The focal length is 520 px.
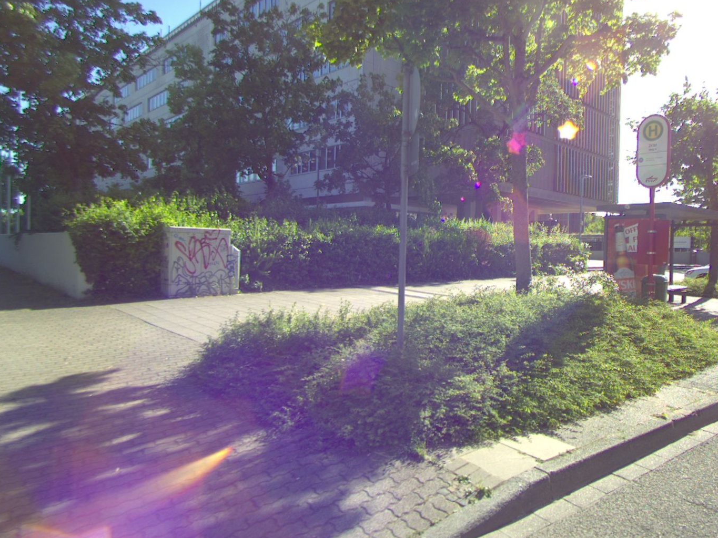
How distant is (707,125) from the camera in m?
14.0

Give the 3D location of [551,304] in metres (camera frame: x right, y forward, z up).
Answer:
(2.24, 5.92, -0.40)

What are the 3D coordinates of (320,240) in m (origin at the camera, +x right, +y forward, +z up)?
(-1.07, 14.83, 0.77)

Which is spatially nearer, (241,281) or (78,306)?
(78,306)

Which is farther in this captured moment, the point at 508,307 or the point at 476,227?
the point at 476,227

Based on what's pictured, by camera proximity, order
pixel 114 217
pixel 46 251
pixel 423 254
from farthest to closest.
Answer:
pixel 423 254 > pixel 46 251 > pixel 114 217

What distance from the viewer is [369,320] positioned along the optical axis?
5880mm

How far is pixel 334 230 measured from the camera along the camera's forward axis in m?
15.3

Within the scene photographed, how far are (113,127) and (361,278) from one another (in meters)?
8.83

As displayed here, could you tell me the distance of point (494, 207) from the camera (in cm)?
4256

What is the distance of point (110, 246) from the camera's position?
11489mm

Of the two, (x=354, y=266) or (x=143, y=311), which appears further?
(x=354, y=266)

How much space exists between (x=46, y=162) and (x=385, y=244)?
1129cm

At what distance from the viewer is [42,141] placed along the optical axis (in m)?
17.4

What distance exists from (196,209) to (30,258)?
4369 millimetres

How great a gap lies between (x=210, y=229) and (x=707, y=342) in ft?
32.4

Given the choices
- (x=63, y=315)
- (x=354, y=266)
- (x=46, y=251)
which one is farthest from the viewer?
(x=354, y=266)

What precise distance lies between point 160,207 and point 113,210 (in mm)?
968

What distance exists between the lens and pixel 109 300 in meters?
10.9

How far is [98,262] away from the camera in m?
11.3

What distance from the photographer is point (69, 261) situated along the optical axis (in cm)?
1161

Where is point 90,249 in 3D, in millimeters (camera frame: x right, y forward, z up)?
(-5414, 11102, 397)

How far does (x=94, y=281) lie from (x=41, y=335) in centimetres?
391
